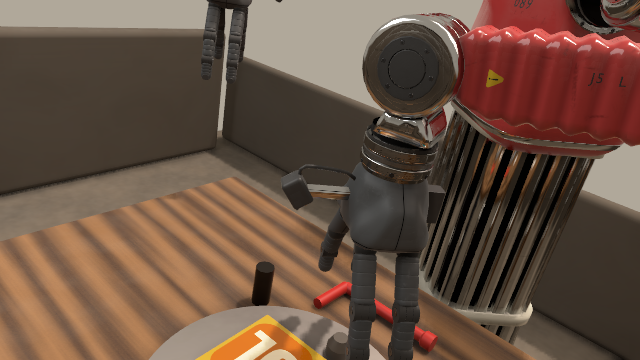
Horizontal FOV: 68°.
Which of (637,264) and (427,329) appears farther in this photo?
(637,264)

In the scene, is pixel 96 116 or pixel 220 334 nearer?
pixel 220 334

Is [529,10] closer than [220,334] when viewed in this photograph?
No

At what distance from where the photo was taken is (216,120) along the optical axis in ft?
9.126

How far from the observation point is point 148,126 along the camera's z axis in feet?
8.037

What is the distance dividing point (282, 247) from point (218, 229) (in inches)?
3.88

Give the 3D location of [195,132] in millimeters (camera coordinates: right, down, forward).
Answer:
(-708, -270, 2699)

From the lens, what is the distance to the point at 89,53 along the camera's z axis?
2.074 m

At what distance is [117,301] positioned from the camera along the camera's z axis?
52.9 centimetres

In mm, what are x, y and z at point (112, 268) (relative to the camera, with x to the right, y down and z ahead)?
(-252, 108, 577)

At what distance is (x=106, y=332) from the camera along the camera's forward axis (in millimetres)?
488

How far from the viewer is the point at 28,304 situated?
50.3cm

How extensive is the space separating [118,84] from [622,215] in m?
2.166

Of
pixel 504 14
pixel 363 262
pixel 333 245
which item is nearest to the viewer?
pixel 363 262

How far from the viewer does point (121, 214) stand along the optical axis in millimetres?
685

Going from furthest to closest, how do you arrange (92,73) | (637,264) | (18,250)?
(92,73) → (637,264) → (18,250)

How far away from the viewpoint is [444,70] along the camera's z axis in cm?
31.4

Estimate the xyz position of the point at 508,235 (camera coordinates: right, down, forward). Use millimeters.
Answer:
(328, 96, 826)

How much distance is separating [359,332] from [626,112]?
0.780 feet

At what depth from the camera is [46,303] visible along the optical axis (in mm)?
509

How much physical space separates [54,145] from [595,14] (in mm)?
2151

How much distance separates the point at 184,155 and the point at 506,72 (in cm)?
258.8

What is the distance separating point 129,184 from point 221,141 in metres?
0.797
